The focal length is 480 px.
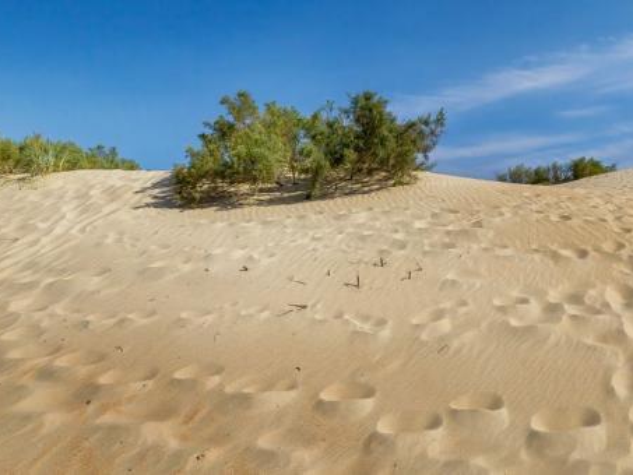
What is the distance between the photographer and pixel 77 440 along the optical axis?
2367 mm

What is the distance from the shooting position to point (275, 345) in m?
3.12

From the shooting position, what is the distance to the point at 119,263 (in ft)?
17.2

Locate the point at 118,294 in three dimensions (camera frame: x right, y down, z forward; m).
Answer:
(-1.74, 0.50, 4.37)

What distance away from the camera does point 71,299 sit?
4379 mm

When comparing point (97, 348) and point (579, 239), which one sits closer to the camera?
point (97, 348)

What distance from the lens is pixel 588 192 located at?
6.74 m

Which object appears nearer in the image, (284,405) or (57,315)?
(284,405)

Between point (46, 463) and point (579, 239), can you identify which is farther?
point (579, 239)

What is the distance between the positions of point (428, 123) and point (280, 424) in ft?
21.0

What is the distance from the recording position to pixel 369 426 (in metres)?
2.20

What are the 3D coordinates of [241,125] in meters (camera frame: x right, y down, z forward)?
(-1.45, -2.19, 9.41)

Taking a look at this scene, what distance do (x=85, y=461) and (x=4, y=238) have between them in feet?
18.2

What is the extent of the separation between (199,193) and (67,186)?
296 cm

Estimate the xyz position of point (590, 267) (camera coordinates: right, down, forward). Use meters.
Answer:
(2.24, 0.24, 3.72)

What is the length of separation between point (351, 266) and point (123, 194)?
17.5ft

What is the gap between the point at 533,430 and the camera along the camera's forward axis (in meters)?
2.02

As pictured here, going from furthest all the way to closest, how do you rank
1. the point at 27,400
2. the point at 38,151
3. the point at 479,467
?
the point at 38,151 > the point at 27,400 > the point at 479,467

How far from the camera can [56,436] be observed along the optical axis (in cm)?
242

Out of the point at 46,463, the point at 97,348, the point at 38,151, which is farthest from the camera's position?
the point at 38,151

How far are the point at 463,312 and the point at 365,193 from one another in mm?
4387

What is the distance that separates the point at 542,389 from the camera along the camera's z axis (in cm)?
232

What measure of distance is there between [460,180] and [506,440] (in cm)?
652
